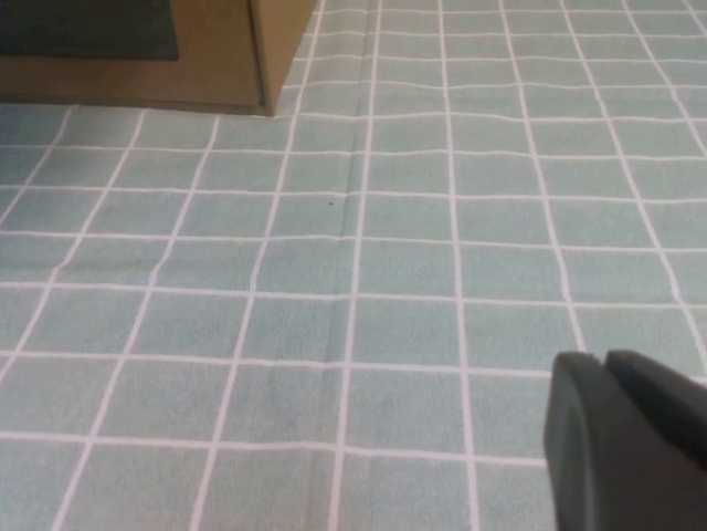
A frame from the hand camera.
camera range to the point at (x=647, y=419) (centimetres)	7.5
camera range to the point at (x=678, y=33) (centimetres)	48.1
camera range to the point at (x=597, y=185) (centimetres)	35.6
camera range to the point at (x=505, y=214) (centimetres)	34.2
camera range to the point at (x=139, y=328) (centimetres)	29.6
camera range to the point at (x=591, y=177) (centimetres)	36.1
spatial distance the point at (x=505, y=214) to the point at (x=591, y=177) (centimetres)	5.8
